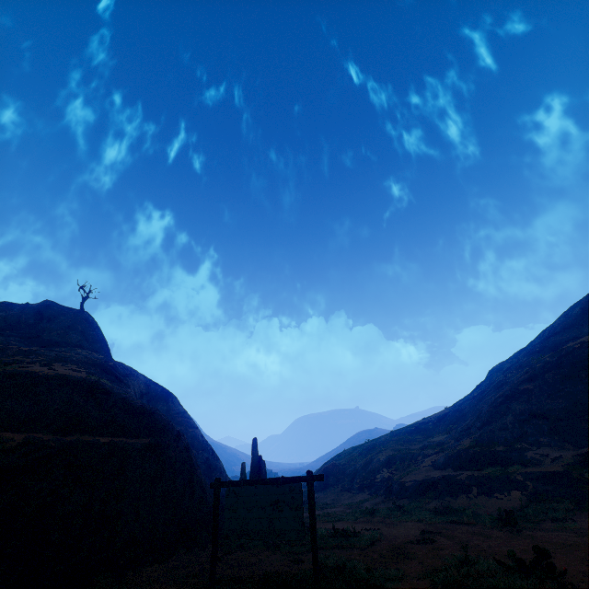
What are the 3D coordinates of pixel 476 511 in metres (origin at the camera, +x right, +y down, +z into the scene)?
(9.19, 10.96, 14.89)

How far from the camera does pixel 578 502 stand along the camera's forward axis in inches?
495

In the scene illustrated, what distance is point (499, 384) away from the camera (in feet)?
112

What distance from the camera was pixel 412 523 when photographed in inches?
544

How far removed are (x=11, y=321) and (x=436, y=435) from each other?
155 ft

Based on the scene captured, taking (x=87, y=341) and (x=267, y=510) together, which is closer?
(x=267, y=510)

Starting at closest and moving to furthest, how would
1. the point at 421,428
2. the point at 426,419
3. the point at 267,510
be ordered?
the point at 267,510 < the point at 421,428 < the point at 426,419

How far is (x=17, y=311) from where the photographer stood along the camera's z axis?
31.0 meters

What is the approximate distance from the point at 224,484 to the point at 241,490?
0.62 metres

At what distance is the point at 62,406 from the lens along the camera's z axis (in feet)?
40.1

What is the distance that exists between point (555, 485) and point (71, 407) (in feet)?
73.4

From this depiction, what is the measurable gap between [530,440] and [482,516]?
9.53m

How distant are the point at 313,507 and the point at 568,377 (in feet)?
81.6

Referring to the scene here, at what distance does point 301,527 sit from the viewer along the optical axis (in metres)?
6.96

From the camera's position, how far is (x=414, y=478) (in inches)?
894

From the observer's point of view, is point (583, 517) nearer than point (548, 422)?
Yes

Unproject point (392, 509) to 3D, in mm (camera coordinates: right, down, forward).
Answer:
(6032, 13226, 18125)

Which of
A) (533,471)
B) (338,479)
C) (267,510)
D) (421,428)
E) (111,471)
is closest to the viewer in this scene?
(267,510)

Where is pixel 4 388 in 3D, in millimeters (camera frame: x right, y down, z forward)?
(-11300, 3671, 11461)

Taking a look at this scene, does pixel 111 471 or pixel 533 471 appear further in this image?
pixel 533 471

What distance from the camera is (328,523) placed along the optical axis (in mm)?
15766

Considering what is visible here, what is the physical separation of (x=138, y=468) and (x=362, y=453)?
37807 millimetres

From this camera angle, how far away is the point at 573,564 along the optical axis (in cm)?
705
